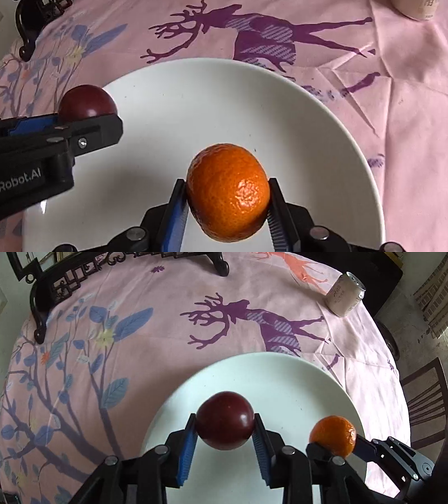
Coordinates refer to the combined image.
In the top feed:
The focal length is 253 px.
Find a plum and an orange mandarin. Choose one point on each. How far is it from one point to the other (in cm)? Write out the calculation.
Plum: at (87, 102), depth ≈ 13.0 cm
Orange mandarin: at (227, 197), depth ≈ 9.7 cm
Gap in the image plane ≈ 9.2 cm
Depth gap = 13.0 − 9.7 = 3.3 cm
Straight-line distance = √(gap in the image plane² + depth gap²) = √(9.2² + 3.3²) = 9.8 cm
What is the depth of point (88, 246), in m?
0.156
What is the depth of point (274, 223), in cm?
9.6
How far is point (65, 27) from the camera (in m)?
0.335
